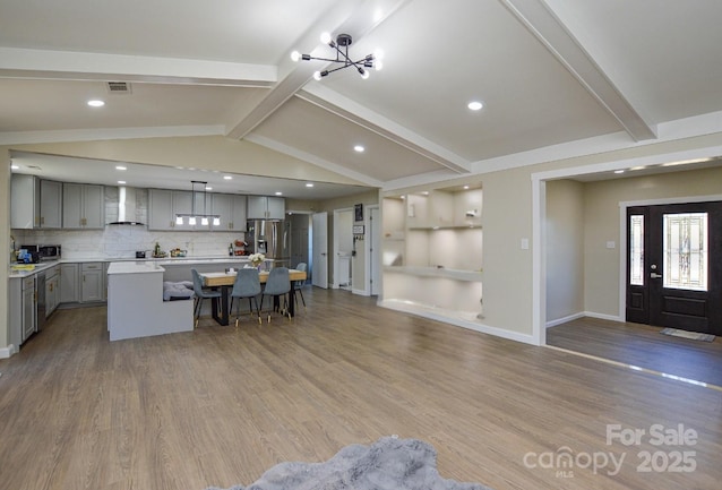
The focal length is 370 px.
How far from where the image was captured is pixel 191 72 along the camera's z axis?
122 inches

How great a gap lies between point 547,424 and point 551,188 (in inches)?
161

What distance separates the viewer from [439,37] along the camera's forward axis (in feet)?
9.35

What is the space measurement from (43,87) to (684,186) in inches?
298

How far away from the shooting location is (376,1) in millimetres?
2297

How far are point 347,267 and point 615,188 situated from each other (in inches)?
227

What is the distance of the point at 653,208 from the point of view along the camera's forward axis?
18.5 feet

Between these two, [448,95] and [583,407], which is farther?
[448,95]

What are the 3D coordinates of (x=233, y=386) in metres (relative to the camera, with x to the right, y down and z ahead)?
(-1.13, 1.25, 3.29)

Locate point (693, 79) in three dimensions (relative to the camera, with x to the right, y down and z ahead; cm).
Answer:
(254, -127, 286)

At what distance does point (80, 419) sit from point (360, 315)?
4170mm

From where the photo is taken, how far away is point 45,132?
13.6 feet

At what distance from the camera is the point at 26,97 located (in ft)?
10.6

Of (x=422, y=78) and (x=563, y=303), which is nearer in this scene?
(x=422, y=78)

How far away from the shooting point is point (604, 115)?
11.7 feet

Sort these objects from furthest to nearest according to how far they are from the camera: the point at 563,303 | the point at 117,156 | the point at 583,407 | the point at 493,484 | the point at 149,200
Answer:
the point at 149,200 → the point at 563,303 → the point at 117,156 → the point at 583,407 → the point at 493,484

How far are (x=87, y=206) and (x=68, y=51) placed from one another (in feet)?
17.5

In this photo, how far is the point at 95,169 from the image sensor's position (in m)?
5.57

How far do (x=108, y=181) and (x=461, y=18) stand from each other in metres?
6.83

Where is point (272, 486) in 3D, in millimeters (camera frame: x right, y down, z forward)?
(-457, 1239, 1913)

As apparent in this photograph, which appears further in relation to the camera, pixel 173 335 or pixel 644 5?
pixel 173 335

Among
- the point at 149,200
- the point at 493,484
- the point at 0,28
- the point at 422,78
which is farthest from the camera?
the point at 149,200

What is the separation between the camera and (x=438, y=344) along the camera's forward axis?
4596 millimetres
